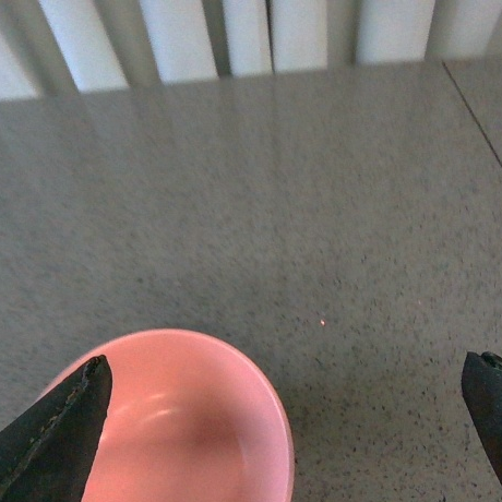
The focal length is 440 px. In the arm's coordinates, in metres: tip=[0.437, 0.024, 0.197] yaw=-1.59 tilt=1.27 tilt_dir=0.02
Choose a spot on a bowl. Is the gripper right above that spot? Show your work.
Bowl: at (195, 450)
Spot straight below the gripper: (289, 497)
Offset right in the picture ≈ -0.055 m
Offset up in the picture ≈ 0.042 m
Picture right, in the arm's axes = (cos(yaw), sin(yaw)) = (cos(-1.59), sin(-1.59)) = (-0.019, -1.000)
Picture up, in the arm's axes = (-sin(yaw), cos(yaw)) = (1.000, -0.019)
Move = offset right · picture right + offset up · picture up = -0.055 · (-0.019, -1.000) + 0.042 · (1.000, -0.019) = (0.043, 0.054) m
Target = tip + move = (0.437, 0.024) + (0.043, 0.054) = (0.480, 0.078) m
Length of the move = √(0.043² + 0.054²) = 0.069 m
Lined up (within 0.02 m)? 0.069 ≥ 0.02, so no
